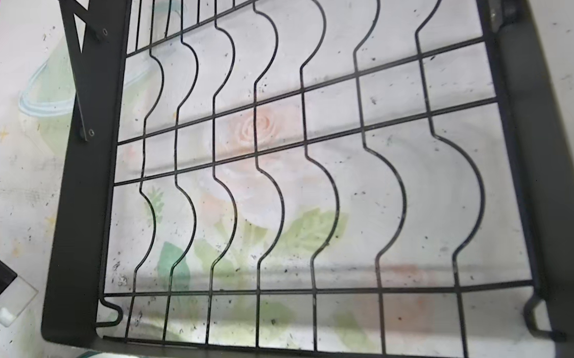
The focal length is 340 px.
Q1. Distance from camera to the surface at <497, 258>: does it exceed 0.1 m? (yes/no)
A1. yes

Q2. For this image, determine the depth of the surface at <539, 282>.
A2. 0.196 m

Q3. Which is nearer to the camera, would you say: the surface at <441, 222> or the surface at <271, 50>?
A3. the surface at <441, 222>

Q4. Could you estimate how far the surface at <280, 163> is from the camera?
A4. 0.254 m

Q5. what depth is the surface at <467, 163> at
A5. 0.220 m

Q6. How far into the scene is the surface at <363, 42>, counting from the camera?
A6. 0.251 m

